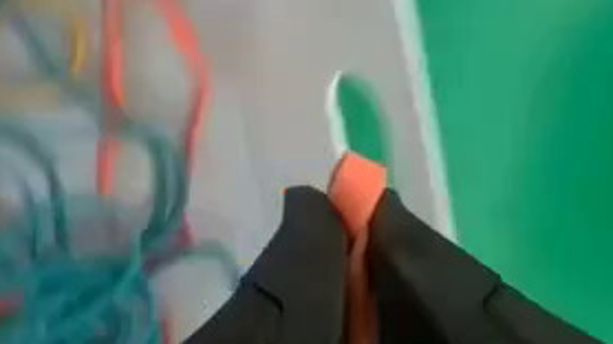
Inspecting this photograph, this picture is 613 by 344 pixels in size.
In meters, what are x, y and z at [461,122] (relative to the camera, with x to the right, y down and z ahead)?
(0.053, -0.017, 0.247)

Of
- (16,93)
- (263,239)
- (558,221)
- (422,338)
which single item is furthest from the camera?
(558,221)

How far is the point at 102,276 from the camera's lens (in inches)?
7.67

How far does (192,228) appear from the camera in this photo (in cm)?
20.6

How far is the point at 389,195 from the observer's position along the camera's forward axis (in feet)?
0.339

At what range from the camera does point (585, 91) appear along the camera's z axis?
27.7 centimetres

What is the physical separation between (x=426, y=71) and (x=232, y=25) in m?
0.072

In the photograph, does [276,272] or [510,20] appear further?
[510,20]

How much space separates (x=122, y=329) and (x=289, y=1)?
0.341 feet

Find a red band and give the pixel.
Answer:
(351, 190)

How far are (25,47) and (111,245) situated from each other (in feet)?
0.191

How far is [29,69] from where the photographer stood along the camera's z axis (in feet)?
0.560

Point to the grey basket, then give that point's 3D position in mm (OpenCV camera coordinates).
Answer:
[415,98], at (35, -24, 234)

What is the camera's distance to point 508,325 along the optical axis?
67 mm

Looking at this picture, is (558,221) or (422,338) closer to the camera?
(422,338)

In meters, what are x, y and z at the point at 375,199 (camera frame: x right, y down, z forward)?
(0.009, 0.004, 0.100)

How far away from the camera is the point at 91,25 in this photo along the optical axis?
0.175m

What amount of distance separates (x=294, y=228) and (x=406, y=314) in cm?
2.0

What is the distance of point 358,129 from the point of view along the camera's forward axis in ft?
0.740
